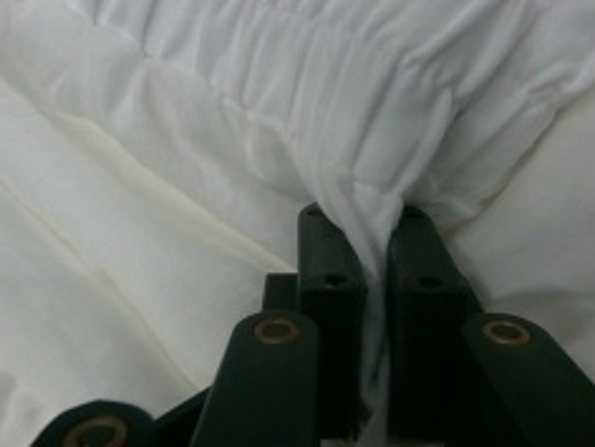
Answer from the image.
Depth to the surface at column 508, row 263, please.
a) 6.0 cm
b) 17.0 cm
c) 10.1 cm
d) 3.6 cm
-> c
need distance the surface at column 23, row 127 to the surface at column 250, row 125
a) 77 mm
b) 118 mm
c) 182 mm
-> a
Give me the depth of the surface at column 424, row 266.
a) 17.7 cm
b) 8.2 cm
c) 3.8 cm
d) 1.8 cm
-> b
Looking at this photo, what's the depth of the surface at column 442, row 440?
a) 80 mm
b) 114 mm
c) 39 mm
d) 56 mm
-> a
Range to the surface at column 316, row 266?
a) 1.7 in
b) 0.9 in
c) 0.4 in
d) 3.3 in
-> d
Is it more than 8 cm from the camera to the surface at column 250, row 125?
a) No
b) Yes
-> b
